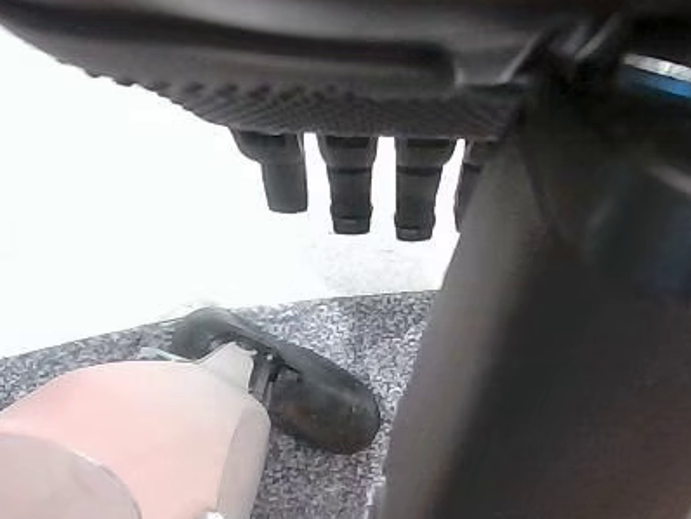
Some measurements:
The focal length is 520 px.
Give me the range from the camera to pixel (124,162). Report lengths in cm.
49.5 cm
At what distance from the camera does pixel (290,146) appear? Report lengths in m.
0.169 m
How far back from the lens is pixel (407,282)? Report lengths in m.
0.499 m
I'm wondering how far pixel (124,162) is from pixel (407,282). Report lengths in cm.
28.3 cm
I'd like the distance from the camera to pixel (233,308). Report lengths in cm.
48.7 cm
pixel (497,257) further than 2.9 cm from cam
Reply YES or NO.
YES
